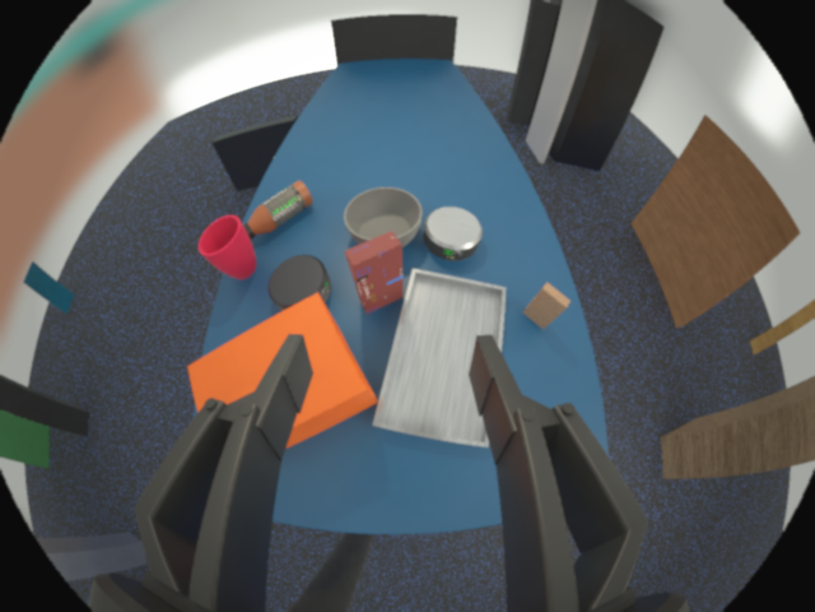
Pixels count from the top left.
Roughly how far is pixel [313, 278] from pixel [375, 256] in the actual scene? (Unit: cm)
11.8
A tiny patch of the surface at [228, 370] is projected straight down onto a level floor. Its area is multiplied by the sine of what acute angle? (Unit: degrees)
90
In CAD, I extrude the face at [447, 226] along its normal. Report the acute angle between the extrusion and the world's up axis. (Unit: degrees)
0
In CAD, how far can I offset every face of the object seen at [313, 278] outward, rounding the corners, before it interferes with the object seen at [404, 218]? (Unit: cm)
5.5
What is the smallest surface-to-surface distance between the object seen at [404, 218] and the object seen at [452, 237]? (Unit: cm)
0.6
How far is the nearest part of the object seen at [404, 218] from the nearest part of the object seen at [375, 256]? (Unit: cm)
4.0
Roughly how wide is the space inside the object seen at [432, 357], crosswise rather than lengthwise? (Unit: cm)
11.9
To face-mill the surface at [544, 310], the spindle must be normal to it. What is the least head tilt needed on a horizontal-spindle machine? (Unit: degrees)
0
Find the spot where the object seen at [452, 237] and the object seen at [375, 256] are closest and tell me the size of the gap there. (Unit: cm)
7.3
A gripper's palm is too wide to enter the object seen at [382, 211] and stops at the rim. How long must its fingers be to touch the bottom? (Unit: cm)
4.3
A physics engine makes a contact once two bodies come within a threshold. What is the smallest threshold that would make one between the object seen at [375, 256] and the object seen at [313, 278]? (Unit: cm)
4.3
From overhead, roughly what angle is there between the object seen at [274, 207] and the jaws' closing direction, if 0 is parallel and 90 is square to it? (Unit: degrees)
43
